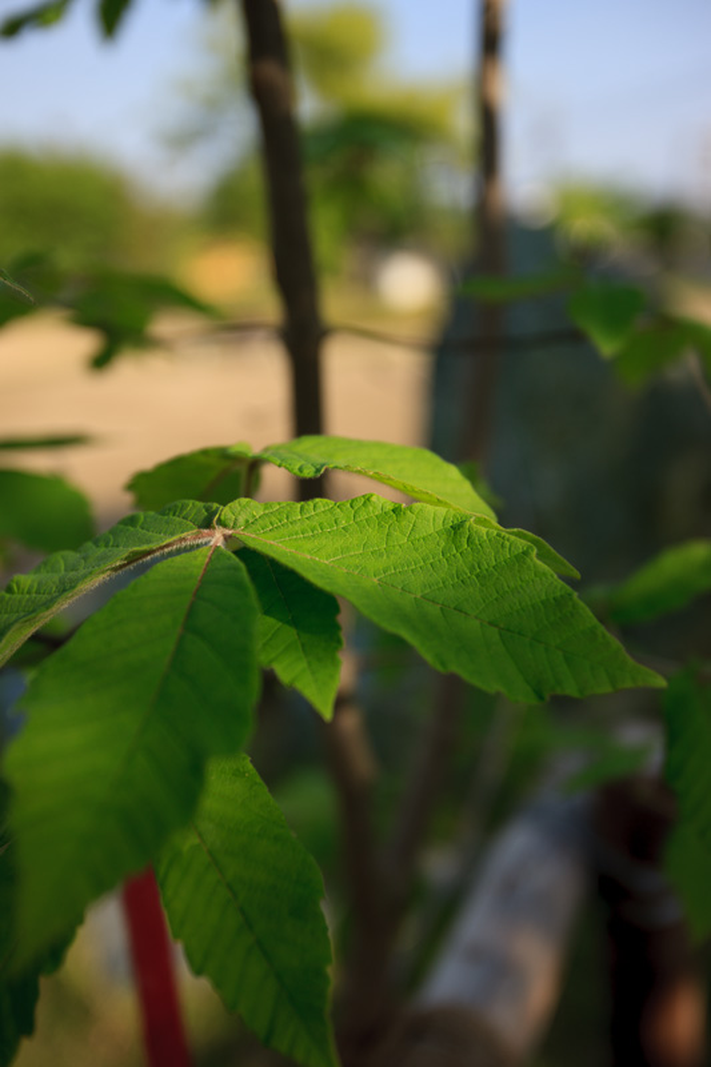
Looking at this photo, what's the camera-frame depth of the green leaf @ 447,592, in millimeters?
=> 251 mm
